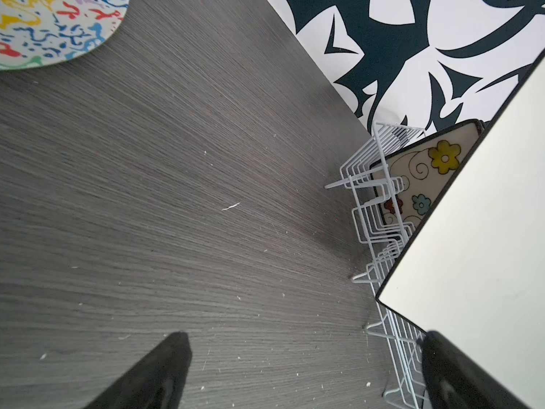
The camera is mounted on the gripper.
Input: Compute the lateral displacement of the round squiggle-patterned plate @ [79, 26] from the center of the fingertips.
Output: 15.9 cm left.
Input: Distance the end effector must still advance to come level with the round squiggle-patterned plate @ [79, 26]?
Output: 15.3 cm.
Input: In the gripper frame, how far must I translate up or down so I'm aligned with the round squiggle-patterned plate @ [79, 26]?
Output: 11.9 cm up.
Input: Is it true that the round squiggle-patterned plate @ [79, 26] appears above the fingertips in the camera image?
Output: Yes.
